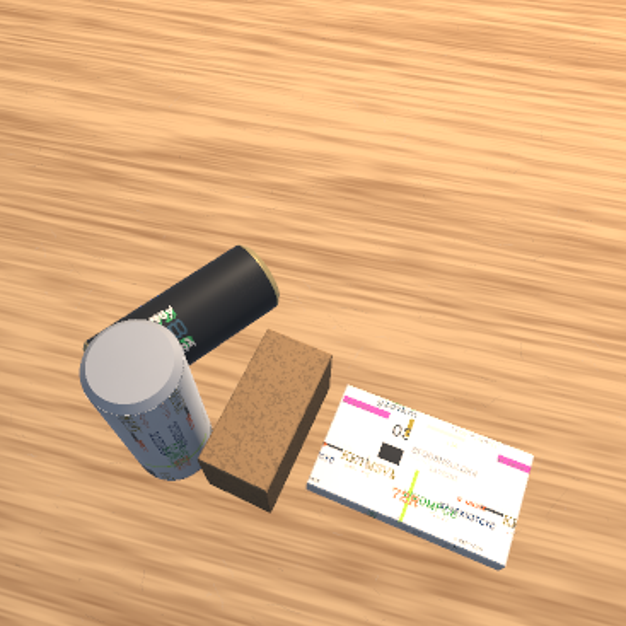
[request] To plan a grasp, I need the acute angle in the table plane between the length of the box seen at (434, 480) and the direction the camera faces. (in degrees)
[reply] Roughly 69 deg
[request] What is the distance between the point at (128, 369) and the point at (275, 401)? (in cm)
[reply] Roughly 10.4cm
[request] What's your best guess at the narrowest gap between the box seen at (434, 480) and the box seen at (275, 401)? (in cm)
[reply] Roughly 1.2cm
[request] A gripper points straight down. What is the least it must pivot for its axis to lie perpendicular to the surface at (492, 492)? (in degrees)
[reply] Roughly 0 deg
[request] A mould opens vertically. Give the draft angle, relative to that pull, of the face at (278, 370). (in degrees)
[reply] Roughly 90 deg
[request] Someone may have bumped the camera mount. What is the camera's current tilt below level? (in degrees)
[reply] Roughly 61 deg
